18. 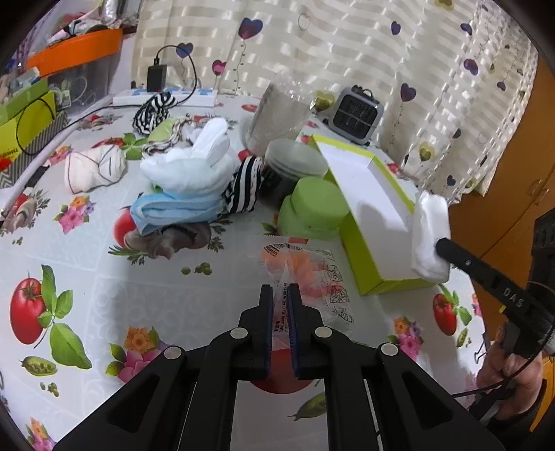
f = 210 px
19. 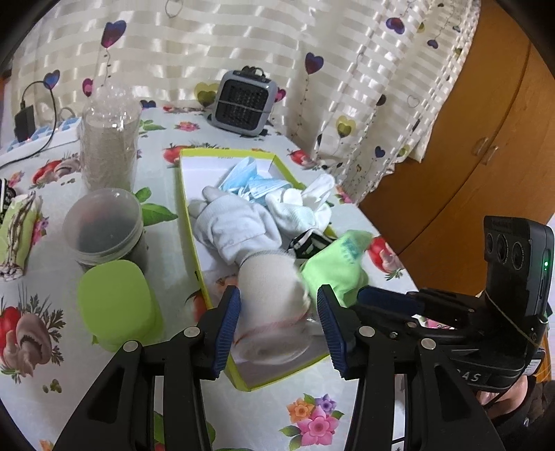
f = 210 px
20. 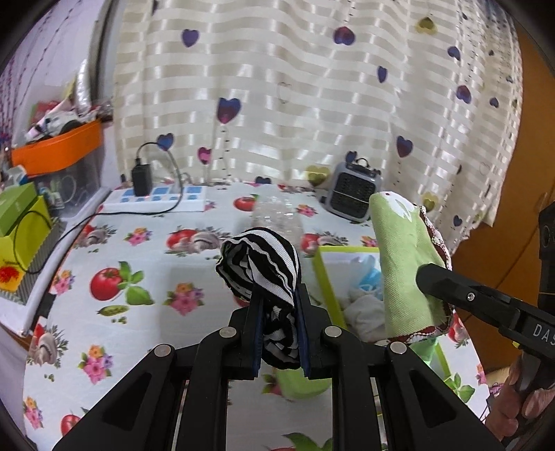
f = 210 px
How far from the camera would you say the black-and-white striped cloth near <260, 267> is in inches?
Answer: about 4.2 inches
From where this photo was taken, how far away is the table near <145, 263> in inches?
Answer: about 12.0 inches
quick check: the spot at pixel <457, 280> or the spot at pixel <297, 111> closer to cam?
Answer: the spot at pixel <457, 280>
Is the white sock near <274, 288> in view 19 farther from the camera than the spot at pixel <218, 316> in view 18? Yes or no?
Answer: no
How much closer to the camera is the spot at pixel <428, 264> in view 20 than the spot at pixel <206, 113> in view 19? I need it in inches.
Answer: 13.5 inches
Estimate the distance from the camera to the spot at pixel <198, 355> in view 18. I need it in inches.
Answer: about 2.7 inches
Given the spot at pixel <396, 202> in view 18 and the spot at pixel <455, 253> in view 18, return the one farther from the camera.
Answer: the spot at pixel <396, 202> in view 18
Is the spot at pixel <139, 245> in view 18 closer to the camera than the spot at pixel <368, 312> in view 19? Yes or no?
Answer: no
